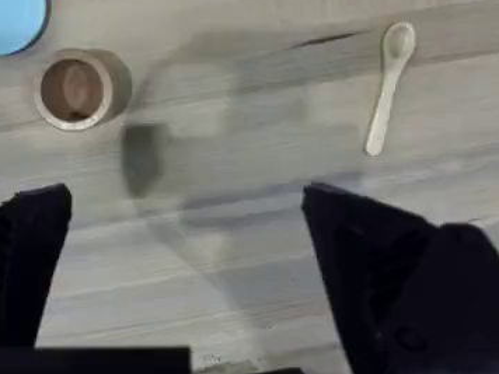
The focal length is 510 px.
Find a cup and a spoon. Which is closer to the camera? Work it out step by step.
Cup: pixel (73, 90), depth ≈ 38.3 cm
Spoon: pixel (387, 87), depth ≈ 42.2 cm
Depths: 38.3 < 42.2
Closer: cup
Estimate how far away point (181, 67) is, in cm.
41.8
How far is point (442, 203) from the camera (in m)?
0.440
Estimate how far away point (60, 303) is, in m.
0.437
